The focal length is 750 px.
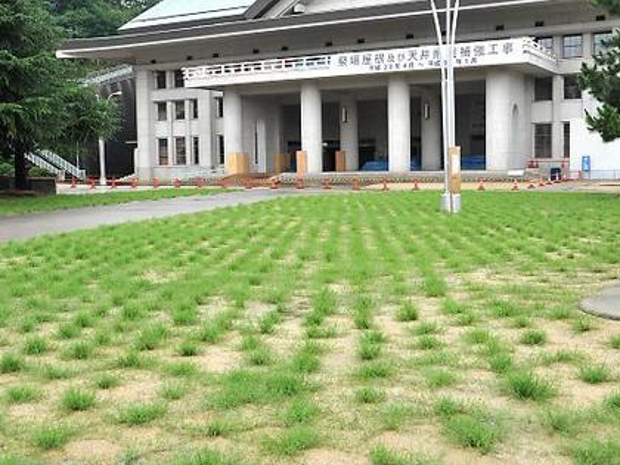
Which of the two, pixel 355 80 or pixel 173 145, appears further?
pixel 173 145

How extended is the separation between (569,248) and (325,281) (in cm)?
449

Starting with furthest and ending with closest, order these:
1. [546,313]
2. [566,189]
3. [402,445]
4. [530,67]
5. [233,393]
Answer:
[530,67] → [566,189] → [546,313] → [233,393] → [402,445]

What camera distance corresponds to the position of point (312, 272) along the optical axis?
9725mm

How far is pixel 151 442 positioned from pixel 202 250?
8.13 meters

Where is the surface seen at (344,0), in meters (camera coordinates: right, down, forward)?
(2.08, -13.91, 44.83)

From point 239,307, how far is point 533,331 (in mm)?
2848

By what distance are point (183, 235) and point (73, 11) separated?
6806cm

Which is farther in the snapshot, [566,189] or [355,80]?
[355,80]

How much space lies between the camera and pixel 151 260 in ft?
35.8

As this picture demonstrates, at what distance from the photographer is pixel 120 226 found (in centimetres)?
1607

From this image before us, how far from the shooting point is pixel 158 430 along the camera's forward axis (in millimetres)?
4124

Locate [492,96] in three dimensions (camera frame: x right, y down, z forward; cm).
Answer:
(978, -730, 4029)

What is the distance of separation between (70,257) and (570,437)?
8.90 m

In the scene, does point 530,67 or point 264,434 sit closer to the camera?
point 264,434

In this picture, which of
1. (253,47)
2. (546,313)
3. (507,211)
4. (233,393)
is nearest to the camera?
(233,393)

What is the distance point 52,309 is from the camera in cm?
746

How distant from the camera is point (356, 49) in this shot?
46.0 meters

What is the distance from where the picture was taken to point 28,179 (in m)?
33.3

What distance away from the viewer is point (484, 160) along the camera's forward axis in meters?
44.5

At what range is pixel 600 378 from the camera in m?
4.75

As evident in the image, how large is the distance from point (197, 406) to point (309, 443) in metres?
0.92

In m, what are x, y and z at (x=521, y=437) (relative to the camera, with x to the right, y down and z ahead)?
(1.08, 1.04, 3.88)
